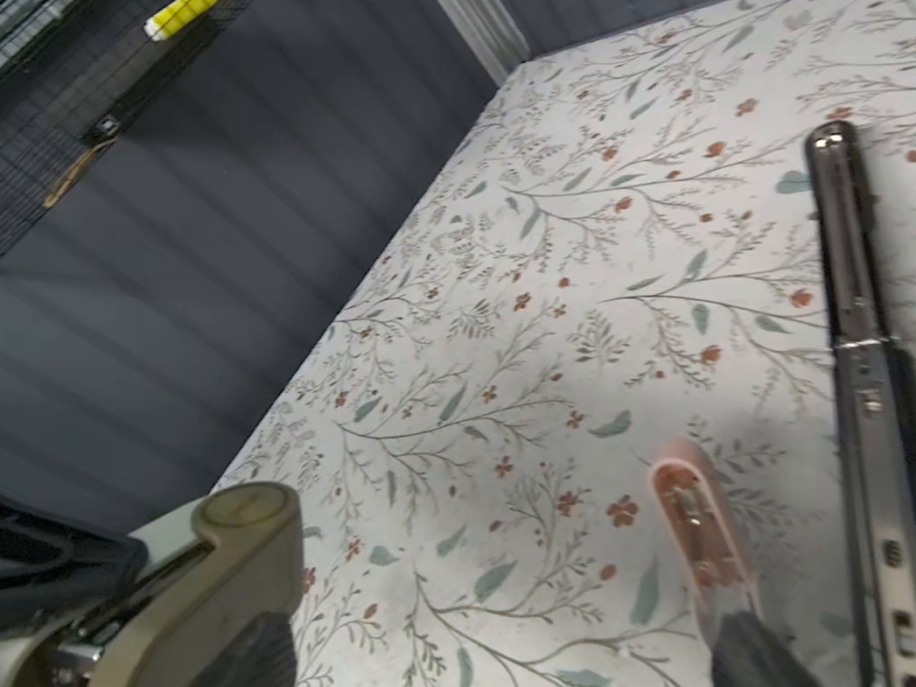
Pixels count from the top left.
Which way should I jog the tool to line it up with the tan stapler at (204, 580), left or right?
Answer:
left
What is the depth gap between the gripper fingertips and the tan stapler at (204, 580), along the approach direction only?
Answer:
about 28 millimetres
